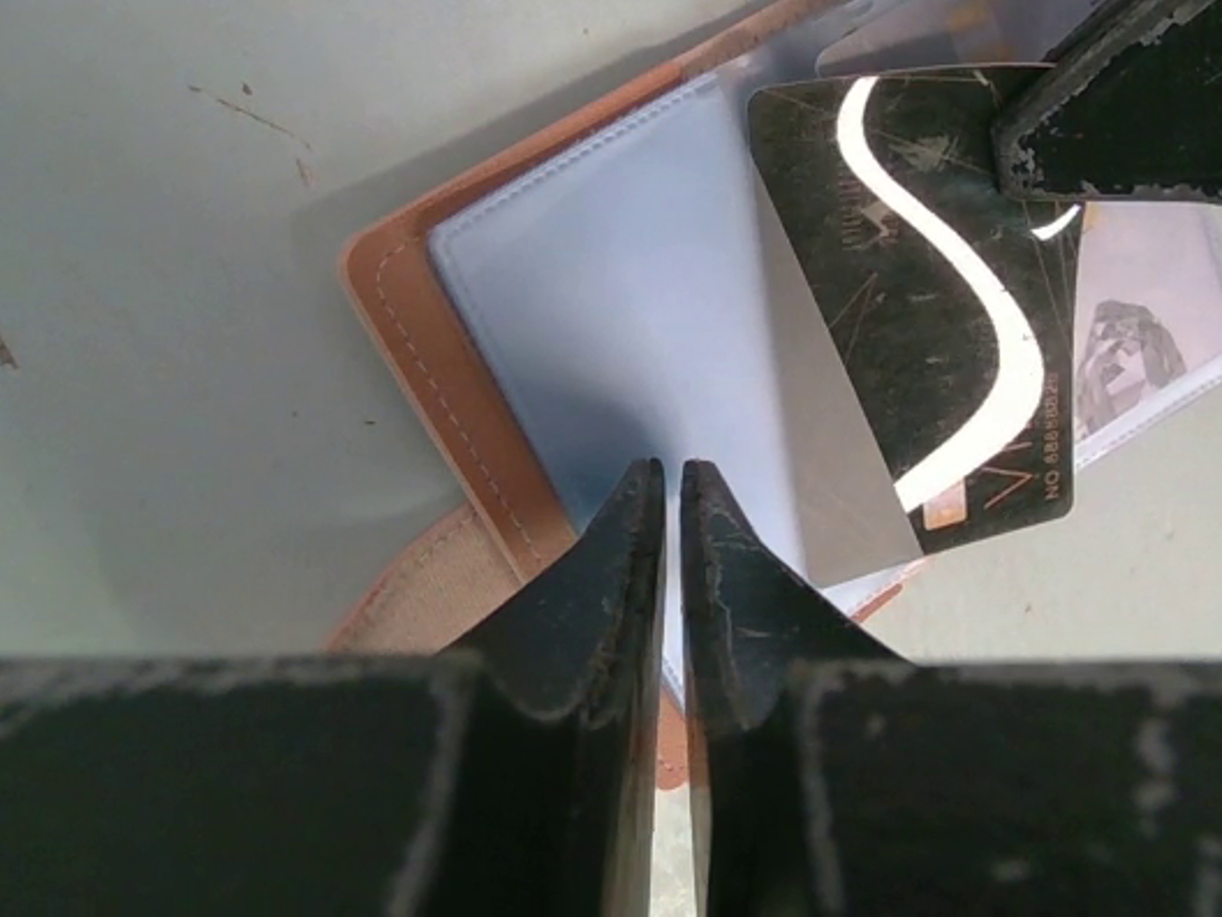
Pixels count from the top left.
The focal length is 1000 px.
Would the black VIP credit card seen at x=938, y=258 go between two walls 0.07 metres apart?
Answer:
yes
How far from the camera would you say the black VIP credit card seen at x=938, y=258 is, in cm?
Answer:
16.0 centimetres
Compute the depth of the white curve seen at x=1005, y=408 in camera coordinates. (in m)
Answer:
0.172 metres
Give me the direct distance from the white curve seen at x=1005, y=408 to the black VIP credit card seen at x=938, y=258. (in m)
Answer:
0.031 metres
